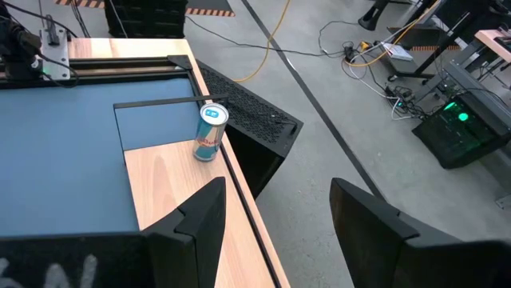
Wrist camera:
In the picture, is moving to the green light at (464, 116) from the centre a move away from or towards the left edge?
away from
If you cut the picture in two and binned the half without the green light, which half, right or left, did you bin?
left
